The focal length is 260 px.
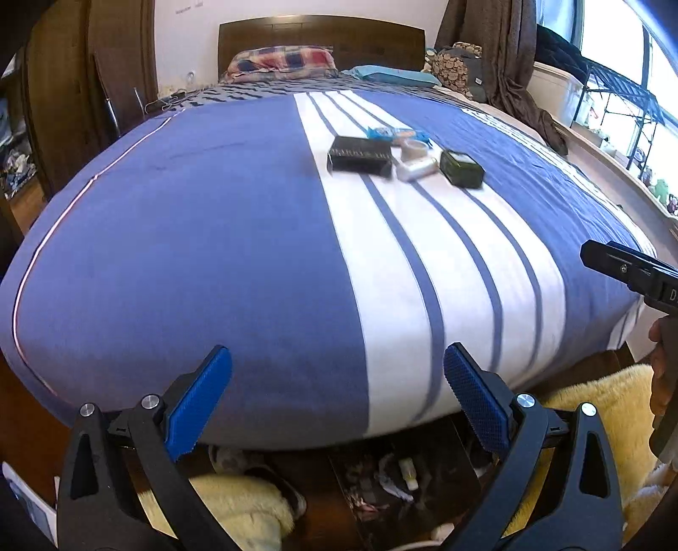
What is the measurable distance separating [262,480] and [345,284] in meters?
0.403

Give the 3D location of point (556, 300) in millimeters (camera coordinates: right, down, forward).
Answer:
(193, 24, 174)

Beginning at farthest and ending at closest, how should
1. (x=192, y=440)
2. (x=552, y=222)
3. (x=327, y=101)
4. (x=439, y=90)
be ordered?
(x=439, y=90), (x=327, y=101), (x=552, y=222), (x=192, y=440)

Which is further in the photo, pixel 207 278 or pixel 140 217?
pixel 140 217

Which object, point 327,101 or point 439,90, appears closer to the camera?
point 327,101

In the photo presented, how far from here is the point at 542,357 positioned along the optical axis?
0.181m

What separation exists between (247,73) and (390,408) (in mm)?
1619

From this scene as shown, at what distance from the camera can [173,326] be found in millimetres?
139

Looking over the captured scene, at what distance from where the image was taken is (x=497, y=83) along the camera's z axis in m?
1.027

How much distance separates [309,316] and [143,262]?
0.145 meters

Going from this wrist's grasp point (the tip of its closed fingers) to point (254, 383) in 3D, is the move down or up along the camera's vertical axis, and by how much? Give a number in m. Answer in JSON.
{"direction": "down", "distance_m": 0.031}

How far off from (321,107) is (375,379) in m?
0.608

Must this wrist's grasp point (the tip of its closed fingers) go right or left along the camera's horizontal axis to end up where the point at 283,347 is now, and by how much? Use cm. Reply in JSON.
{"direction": "left", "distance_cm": 3.2}

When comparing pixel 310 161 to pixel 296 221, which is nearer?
pixel 296 221

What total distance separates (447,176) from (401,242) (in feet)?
0.472

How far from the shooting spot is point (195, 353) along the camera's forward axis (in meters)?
0.135

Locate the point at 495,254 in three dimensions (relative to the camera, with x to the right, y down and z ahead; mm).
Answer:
(127, -16, 185)

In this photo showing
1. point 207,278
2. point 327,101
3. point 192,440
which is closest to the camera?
point 192,440

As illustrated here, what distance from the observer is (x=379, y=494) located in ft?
1.306

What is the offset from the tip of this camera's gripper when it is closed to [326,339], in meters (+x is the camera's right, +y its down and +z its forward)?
(-0.008, 0.003, 0.016)

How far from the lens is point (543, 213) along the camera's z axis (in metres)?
0.241

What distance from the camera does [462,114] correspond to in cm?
69.4

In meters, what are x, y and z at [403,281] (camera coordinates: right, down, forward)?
(0.041, 0.005, 0.166)

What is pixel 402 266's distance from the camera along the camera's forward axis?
0.173 meters

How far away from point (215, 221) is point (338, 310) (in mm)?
132

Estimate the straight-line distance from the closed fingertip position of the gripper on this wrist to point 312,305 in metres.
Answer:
0.033

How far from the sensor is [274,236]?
0.622 feet
